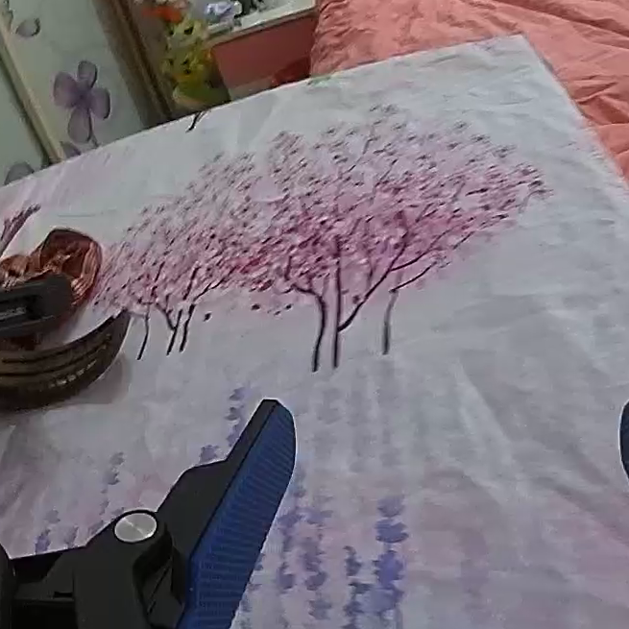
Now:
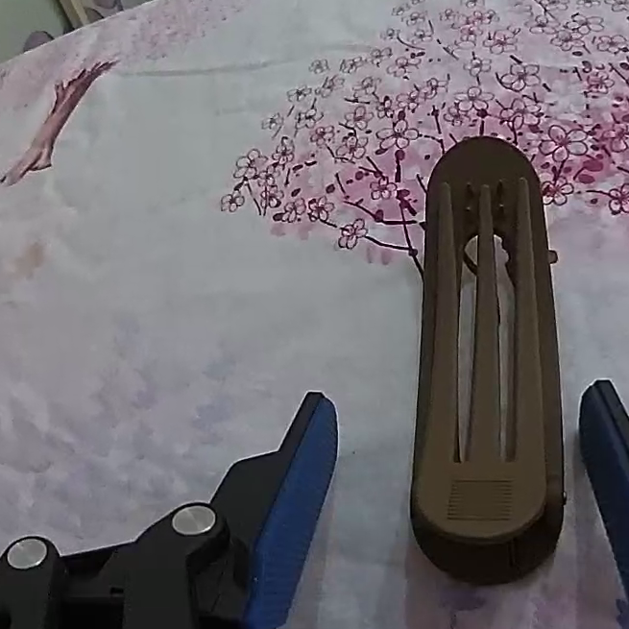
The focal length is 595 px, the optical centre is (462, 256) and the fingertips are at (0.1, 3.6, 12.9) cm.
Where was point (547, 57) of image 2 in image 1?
[266, 194]
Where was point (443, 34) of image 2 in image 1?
[217, 184]
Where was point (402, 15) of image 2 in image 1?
[202, 172]
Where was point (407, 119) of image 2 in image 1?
[174, 243]
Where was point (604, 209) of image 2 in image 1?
[246, 288]
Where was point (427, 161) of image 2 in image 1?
[174, 268]
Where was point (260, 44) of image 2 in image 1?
[120, 196]
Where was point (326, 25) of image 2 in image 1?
[159, 181]
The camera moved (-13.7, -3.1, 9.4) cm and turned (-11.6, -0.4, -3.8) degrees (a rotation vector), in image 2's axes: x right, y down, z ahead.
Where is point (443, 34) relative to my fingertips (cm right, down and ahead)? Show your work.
Same point in image 1: (217, 184)
Lens distortion: too large to triangulate
Depth ≈ 23.8 cm
Right of the camera ≈ -0.8 cm
Down from the camera ≈ -9.4 cm
Offset = (right, down, depth) - fingertips = (-0.8, -9.4, 23.8) - (0.1, 3.6, 12.9) = (-0.9, -13.0, 10.9) cm
Would closing now pinch that exact spot? no
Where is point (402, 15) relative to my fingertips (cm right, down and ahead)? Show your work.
Same point in image 1: (202, 172)
Lens distortion: too large to triangulate
Depth ≈ 25.4 cm
Right of the camera ≈ -2.7 cm
Down from the camera ≈ -11.0 cm
Offset = (right, down, depth) - fingertips = (-2.7, -11.0, 25.4) - (0.1, 3.6, 12.9) = (-2.8, -14.6, 12.5) cm
Would closing now pinch that exact spot? no
